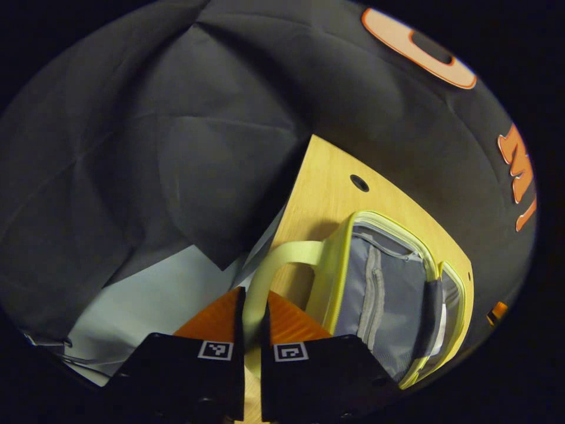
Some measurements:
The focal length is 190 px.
camera depth of the spot at x=133, y=325: 52.2 cm.
the spot at x=283, y=145 vs the spot at x=180, y=232 closest: The spot at x=283, y=145.
estimated 3D distance, the spot at x=308, y=288 to the spot at x=283, y=145: 49.4 cm.
the spot at x=385, y=162 distance from lens: 50.2 cm.
measured depth of the spot at x=308, y=288: 19.4 cm.
nearest to cam (the spot at x=109, y=130|the spot at x=231, y=180): The spot at x=109, y=130.
